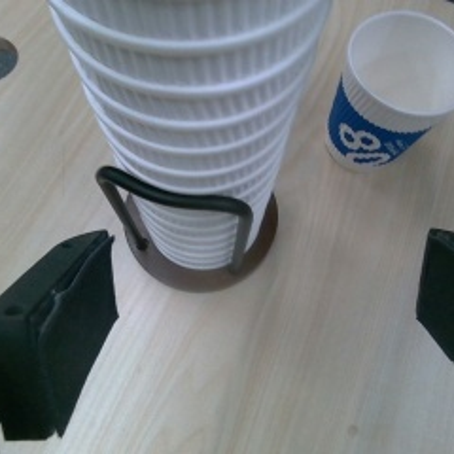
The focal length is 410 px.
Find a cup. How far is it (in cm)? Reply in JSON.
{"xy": [409, 74], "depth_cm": 28.0}
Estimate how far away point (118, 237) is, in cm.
28.9
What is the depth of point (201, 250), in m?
0.231
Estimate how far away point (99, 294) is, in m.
0.087
